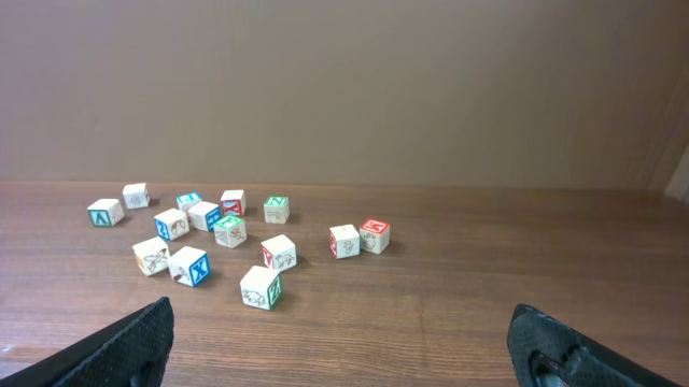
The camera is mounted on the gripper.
1. What's the camera's distance to pixel <584, 368> (cm)? Use a full sentence.
From the lens, pixel <584, 368> is about 6.7 cm away.
2. Depth check: which is nearer the camera, pixel <409, 44> or pixel <40, 134>? Use a full sentence.
Pixel <409, 44> and pixel <40, 134> differ in depth, and the closer of them is pixel <409, 44>.
3. Is pixel <104, 343> nearer than 3 cm to the camera or not? Yes or no?
no
4. Would you say pixel <651, 153> lies more than 40 cm from where the camera is? Yes or no?
yes
5. For this image, determine the depth of pixel <132, 134>. I need it in cm. Use a full sentence.
The camera is separated from pixel <132, 134> by 61.4 cm.
6. Give an estimate of the distance between pixel <104, 343> and pixel <651, 153>. I need it in cm. Tell me briefly.
Straight-line distance, pixel <104, 343> to pixel <651, 153>: 78.3 cm.
